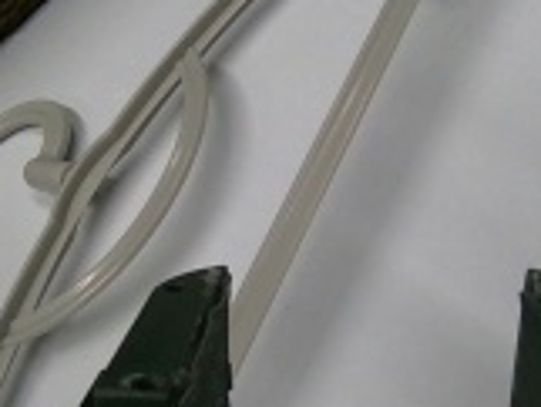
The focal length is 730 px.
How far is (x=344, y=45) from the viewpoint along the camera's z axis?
0.260m

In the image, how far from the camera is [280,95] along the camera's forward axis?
260 mm

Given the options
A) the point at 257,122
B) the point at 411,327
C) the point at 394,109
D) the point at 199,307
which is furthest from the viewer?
the point at 257,122

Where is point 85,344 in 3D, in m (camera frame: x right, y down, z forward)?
(-0.059, 0.046, 0.236)

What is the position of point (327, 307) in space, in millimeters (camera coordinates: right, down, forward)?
(16, 29, 203)

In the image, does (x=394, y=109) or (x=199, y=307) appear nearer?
(x=199, y=307)

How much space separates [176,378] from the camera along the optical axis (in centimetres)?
7.7

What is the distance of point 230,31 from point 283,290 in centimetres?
12.2

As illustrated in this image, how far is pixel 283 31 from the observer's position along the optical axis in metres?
0.277

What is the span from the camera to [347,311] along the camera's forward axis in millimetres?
200

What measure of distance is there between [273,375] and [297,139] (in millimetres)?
82

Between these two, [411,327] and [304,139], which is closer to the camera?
[411,327]

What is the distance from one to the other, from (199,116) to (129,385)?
18.3 cm

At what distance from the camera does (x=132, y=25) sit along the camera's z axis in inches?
12.79

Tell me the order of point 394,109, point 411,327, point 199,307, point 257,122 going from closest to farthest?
point 199,307 < point 411,327 < point 394,109 < point 257,122

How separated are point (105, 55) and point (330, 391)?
0.632 feet

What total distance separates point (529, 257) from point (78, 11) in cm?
24.7

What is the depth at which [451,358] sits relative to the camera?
0.589 feet

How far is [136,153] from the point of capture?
0.277 metres

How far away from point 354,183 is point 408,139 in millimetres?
21

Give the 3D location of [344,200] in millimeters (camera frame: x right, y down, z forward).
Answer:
(23, -1, 222)

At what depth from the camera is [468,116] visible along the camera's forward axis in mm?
219

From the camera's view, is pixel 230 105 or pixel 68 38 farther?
pixel 68 38
